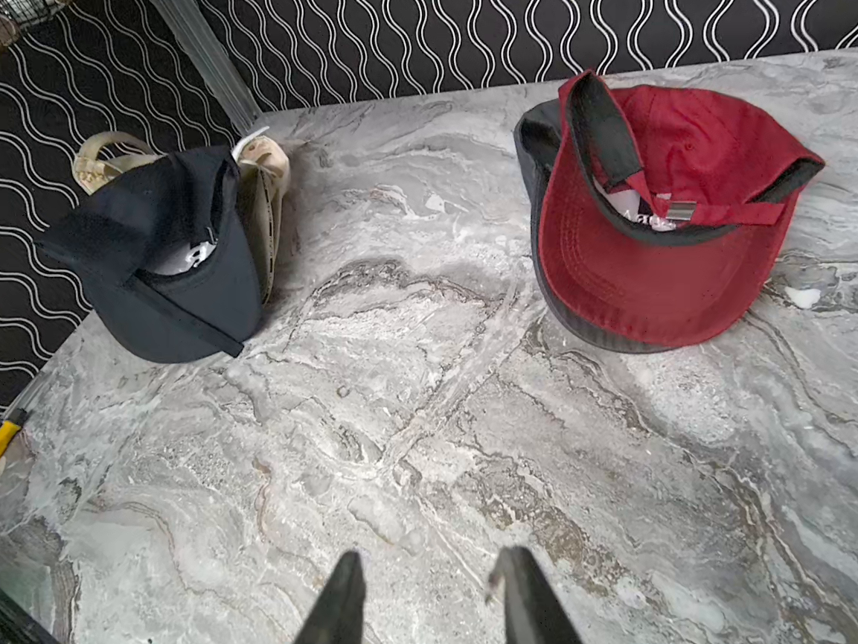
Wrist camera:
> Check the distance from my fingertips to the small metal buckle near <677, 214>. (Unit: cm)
The Euclidean distance from the gripper fingertips to the small metal buckle near <677, 214> is 38.8 cm.
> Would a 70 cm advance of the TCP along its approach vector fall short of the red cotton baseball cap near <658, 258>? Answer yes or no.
No.
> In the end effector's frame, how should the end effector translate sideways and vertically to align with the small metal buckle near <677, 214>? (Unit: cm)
To center the small metal buckle near <677, 214> on the tool axis, the gripper moves 19.3 cm to the right and 4.1 cm down.
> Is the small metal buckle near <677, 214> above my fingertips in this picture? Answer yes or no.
Yes.
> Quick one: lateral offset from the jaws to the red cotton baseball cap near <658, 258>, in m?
The lateral move that lines the hand up with the red cotton baseball cap near <658, 258> is 0.173 m to the right.
